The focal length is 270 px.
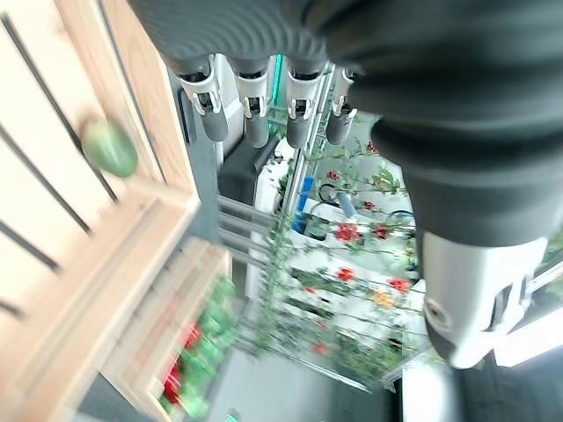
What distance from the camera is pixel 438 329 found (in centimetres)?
12.1

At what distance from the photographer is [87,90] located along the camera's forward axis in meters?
0.322

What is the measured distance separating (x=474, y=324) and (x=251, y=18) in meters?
0.128

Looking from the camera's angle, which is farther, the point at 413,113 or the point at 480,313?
the point at 480,313

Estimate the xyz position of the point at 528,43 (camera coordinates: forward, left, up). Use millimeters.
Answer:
(43, -38, 29)

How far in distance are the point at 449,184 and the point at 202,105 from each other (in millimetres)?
126

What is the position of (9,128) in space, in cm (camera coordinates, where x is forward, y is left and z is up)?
(25.8, 26.3, 9.3)

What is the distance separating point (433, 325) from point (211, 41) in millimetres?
137

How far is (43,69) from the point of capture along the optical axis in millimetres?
270

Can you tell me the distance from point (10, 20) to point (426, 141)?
350 millimetres

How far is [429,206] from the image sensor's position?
0.241 ft

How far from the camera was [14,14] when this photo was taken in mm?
227

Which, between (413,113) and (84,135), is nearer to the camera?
(413,113)

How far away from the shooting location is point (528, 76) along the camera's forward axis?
1.78 inches

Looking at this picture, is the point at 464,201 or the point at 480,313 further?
the point at 480,313

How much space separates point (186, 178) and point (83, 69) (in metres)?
0.161

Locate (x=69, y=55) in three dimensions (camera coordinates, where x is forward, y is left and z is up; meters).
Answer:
(0.288, 0.228, 0.180)

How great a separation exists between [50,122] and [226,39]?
0.330 m

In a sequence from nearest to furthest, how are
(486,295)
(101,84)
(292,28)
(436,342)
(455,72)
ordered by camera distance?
1. (455,72)
2. (292,28)
3. (486,295)
4. (436,342)
5. (101,84)

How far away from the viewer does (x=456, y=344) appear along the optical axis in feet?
0.396

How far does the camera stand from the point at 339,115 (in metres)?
0.164

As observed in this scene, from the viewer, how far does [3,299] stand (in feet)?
0.975

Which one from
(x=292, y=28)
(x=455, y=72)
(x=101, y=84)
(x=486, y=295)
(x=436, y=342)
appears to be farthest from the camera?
(x=101, y=84)
